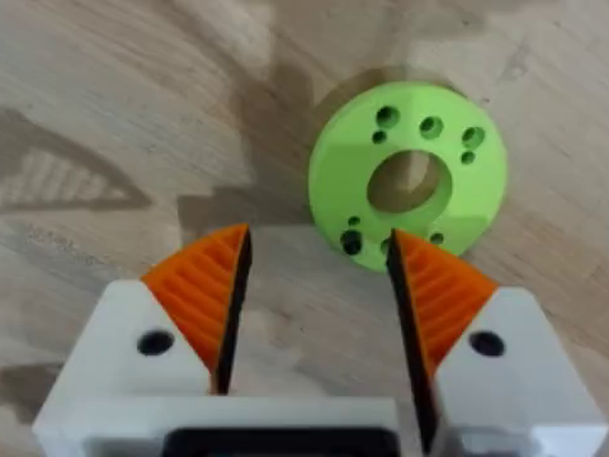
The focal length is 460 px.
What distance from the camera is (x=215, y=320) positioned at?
131 mm

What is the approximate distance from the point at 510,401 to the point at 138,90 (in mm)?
187

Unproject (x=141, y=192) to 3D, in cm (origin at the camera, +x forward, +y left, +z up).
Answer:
(22.7, 7.9, 1.8)

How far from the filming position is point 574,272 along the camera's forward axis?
0.262 meters

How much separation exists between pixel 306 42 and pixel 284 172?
0.060 m

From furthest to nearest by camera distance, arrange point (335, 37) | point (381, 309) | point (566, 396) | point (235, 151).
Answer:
point (381, 309), point (235, 151), point (335, 37), point (566, 396)

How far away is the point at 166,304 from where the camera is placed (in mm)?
135

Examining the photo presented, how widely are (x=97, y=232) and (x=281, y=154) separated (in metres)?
0.101

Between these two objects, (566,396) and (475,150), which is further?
(475,150)

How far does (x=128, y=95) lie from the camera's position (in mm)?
208

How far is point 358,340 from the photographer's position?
0.898 feet

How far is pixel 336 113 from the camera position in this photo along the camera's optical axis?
21.1cm

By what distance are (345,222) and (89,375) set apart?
0.139 m

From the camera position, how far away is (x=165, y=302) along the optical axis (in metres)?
0.135

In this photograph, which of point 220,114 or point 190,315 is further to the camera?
point 220,114

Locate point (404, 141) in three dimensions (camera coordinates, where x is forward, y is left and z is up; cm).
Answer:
(20.7, -4.5, 3.9)

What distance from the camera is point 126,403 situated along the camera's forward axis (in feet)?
0.334

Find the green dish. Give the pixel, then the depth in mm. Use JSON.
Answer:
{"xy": [410, 179], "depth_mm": 232}
